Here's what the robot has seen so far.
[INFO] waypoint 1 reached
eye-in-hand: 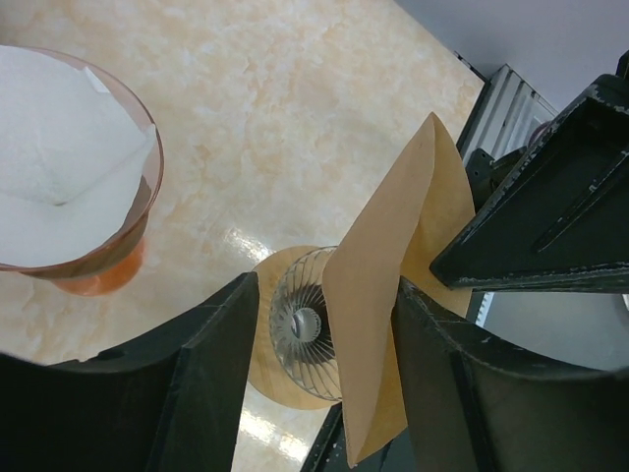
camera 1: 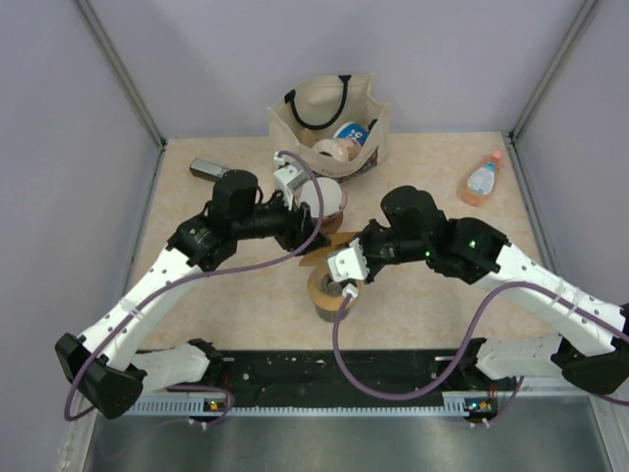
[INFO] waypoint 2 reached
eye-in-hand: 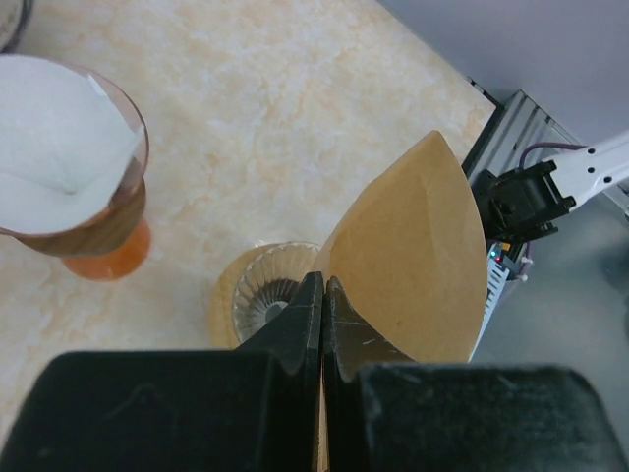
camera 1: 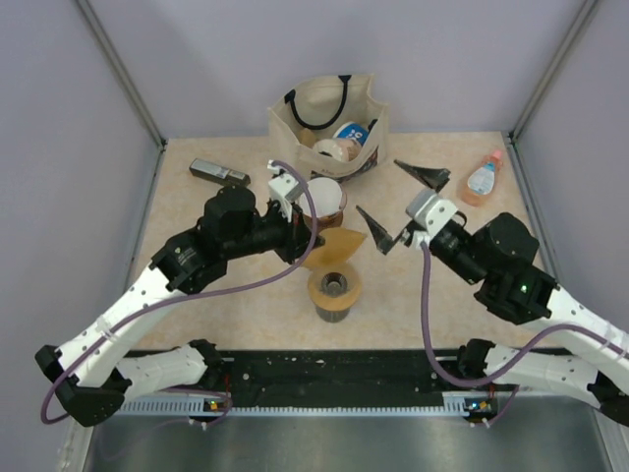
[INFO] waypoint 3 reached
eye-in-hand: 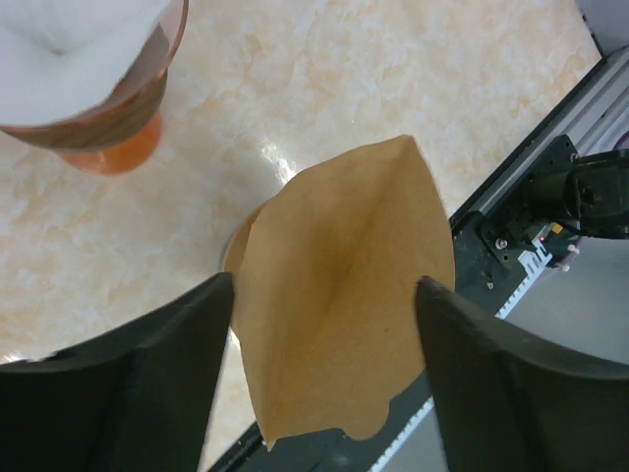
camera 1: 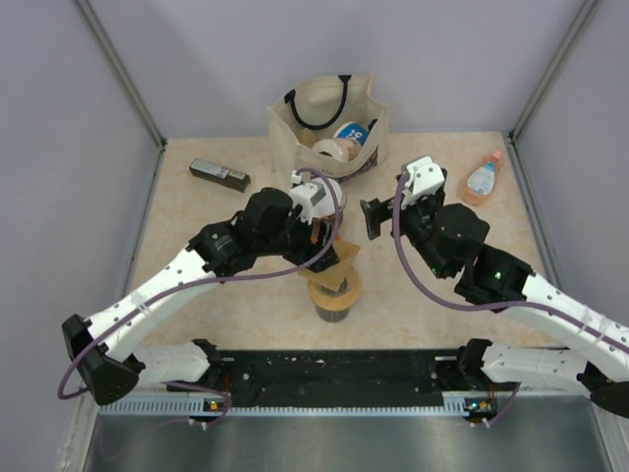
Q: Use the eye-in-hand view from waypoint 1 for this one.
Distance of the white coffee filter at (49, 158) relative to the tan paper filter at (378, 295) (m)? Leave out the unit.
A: 0.213
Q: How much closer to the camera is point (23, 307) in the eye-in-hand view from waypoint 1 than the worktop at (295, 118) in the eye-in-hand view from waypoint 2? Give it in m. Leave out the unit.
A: 0.199
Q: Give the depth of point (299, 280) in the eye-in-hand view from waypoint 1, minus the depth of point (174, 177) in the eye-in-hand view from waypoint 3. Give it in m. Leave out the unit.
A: -0.055
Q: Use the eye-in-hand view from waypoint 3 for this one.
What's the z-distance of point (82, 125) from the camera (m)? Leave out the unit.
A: 0.191
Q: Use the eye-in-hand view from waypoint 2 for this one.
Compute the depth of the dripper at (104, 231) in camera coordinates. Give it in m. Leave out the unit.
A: 0.284
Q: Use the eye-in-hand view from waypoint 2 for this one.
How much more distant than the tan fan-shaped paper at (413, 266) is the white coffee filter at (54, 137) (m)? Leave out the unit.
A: 0.115
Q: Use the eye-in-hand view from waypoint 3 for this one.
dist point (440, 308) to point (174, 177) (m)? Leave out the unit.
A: 0.292
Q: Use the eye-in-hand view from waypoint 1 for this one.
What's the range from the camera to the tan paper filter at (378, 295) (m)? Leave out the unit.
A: 0.146
